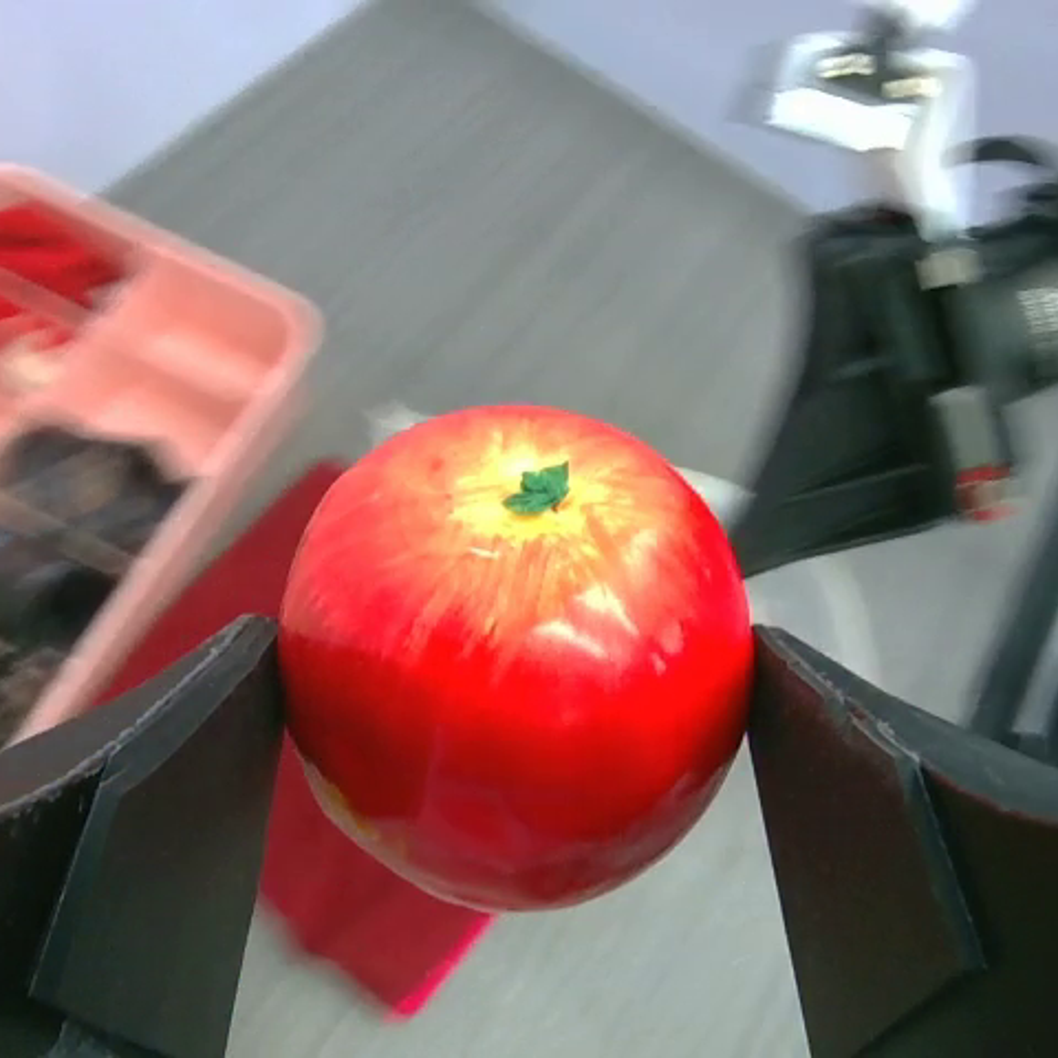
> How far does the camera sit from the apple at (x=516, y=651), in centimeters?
10.9
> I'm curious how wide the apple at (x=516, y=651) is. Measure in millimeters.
68
